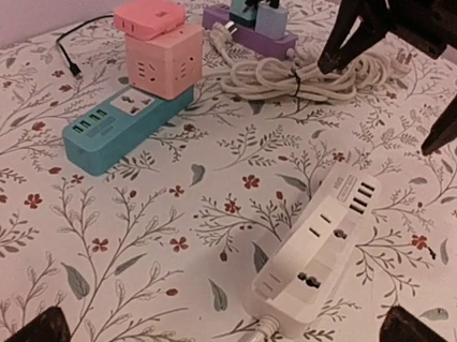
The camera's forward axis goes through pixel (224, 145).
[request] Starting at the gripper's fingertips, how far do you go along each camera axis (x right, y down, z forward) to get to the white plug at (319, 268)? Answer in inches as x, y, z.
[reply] [2.6, 1.3, 5.7]
